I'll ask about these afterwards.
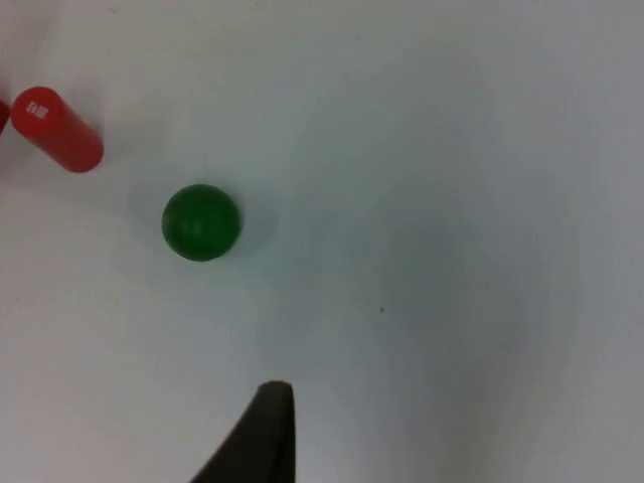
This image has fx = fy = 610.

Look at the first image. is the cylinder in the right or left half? left
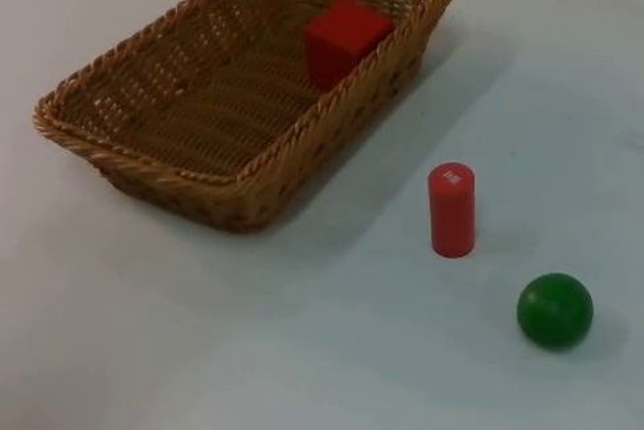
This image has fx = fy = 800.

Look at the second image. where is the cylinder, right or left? right
